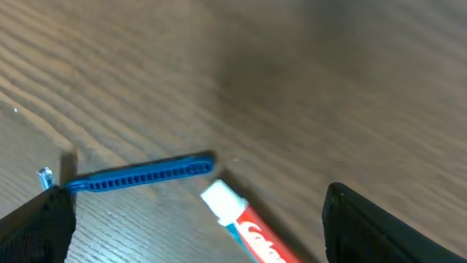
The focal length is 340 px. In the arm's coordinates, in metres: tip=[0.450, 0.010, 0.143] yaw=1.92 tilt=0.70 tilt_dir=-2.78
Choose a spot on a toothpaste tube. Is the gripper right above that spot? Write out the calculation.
Toothpaste tube: pixel (237, 216)
Where the gripper would land: (190, 181)
Error right in the picture ≈ 0.030 m
Error up in the picture ≈ -0.019 m
Picture right, in the arm's axes = (cos(yaw), sin(yaw)) = (cos(1.92), sin(1.92)) = (-0.342, 0.940)
Picture up, in the arm's axes = (-sin(yaw), cos(yaw)) = (-0.940, -0.342)
Move = error right × picture right + error up × picture up = 0.030 × (-0.342, 0.940) + (-0.019) × (-0.940, -0.342) = (0.008, 0.035) m
New position = tip + move = (0.450, 0.010) + (0.008, 0.035) = (0.458, 0.045) m
Distance to move = √(0.008² + 0.035²) = 0.036 m
Lined up (within 0.02 m)? 0.036 ≥ 0.02, so no
